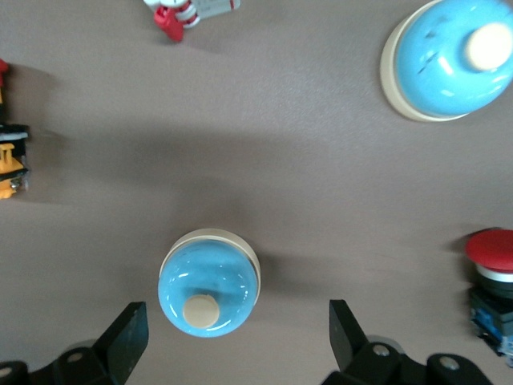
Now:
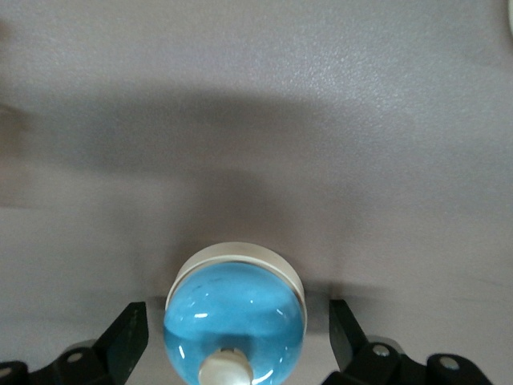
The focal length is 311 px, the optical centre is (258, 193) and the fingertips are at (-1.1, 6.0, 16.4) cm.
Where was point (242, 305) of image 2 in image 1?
[213, 268]
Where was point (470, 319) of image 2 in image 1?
[377, 284]
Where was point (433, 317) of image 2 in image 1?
[351, 282]
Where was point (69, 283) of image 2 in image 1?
[91, 260]
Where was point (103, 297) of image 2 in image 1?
[120, 271]
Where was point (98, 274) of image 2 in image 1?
[112, 253]
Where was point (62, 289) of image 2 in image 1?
[86, 265]
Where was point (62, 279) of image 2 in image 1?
[86, 257]
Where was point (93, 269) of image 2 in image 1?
[109, 249]
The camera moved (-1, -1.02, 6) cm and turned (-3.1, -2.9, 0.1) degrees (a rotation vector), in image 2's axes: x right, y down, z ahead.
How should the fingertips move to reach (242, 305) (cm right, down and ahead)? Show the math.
Same point in image 1: (213, 268)
Lens distortion: small
With the camera's turn undone = (213, 268) rotated by (3.1, 2.9, -0.1) degrees = (230, 250)
Shift in y = 250 - 305 = -55 px
Pixels from centre = 250 - 193 = 57 px
Depth = (focal length * move down - pixels from centre * move ahead) / shift = (311 * (-1.02) - 57 * 6) / (-55) = (-317.22 - 342) / (-55) = -659.22 / (-55) = 12.0 cm
Right of the camera = (x - centre x) * depth / focal length = (242 - 258) * 12.0 / 311 = -0.6 cm
Down from the camera = (y - centre y) * depth / focal length = (305 - 193) * 12.0 / 311 = 4.3 cm
From the fingertips = (right, down, depth) - fingertips = (-0.6, 4.3, 12.0) - (-1.1, 6.0, 16.4) = (0.5, -1.7, -4.4) cm
Between the fingers? no
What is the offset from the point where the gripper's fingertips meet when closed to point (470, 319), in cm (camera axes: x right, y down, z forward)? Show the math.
Same point in image 1: (377, 284)
Lens distortion: small
With the camera's turn undone = (377, 284) rotated by (3.1, 2.9, -0.1) degrees = (394, 267)
Shift in x = 394 - 470 = -76 px
Pixels from centre = 394 - 258 = 136 px
Depth = (focal length * move right - pixels from centre * move ahead) / shift = (311 * (-1) - 136 * 6) / (-76) = (-311 - 816) / (-76) = -1127 / (-76) = 14.8 cm
Right of the camera ~ 10.2 cm
Down from the camera ~ 6.1 cm
From the fingertips = (right, down, depth) - fingertips = (10.2, 6.1, 14.8) - (-1.1, 6.0, 16.4) = (11.3, 0.1, -1.6) cm
Between the fingers? no
